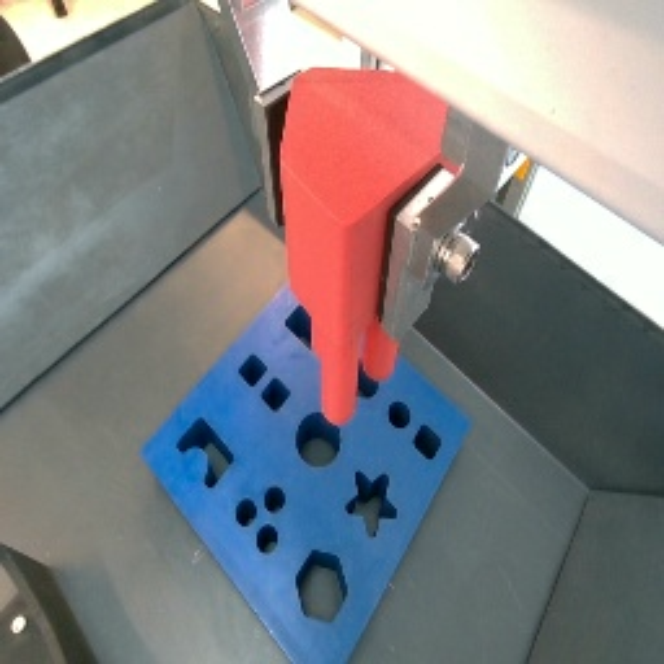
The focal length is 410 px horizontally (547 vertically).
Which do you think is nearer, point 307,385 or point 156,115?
point 307,385

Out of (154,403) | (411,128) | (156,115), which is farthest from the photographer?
(156,115)

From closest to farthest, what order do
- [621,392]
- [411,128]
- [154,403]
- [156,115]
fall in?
[411,128] → [621,392] → [154,403] → [156,115]

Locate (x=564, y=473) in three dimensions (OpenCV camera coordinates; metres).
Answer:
(0.258, 0.114, 0.432)

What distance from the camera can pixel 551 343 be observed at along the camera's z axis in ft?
1.308

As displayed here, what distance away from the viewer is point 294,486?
36.9 centimetres

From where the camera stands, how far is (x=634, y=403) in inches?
14.35

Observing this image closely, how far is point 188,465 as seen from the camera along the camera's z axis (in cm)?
37.4

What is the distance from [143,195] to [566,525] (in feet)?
1.855

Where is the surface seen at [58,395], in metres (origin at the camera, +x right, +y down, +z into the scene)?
(-0.302, 0.054, 0.455)

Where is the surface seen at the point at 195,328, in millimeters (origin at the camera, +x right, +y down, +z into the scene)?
(-159, -4, 499)

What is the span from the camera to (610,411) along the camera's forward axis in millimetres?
381

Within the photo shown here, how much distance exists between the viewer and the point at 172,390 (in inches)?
18.18

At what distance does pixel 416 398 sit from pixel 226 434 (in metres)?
0.190

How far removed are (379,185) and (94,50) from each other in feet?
1.759

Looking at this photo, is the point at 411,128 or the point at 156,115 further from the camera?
the point at 156,115

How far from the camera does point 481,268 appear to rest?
420 millimetres

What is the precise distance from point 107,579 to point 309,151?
15.45 inches

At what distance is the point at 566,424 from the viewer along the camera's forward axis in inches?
16.38

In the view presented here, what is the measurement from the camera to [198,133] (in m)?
0.554

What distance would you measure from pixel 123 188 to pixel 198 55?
0.578 feet

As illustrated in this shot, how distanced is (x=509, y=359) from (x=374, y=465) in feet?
0.582
